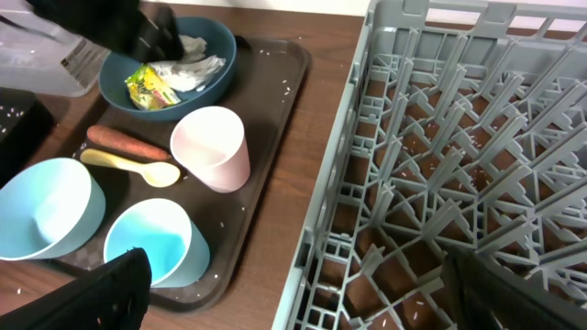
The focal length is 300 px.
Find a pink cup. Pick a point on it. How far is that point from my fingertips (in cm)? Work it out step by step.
Where the fingertips would meet: pixel (290, 272), depth: about 9.5 cm
Pink cup: pixel (208, 142), depth: about 34.4 cm
Forward = object depth - fingertip depth = 34.4 - 9.5 = 24.9 cm
Right of the fingertips: about -9.4 cm
Down from the fingertips: about -5.9 cm
Total distance = sqrt(forward^2 + right^2 + down^2) = sqrt(24.9^2 + (-9.4)^2 + (-5.9)^2) = 27.3 cm
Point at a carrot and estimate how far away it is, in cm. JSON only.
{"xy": [105, 137], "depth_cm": 39.4}
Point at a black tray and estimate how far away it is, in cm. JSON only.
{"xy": [221, 212], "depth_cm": 35.0}
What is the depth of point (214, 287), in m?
0.309
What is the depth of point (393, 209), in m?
0.317
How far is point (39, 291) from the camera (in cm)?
32.7
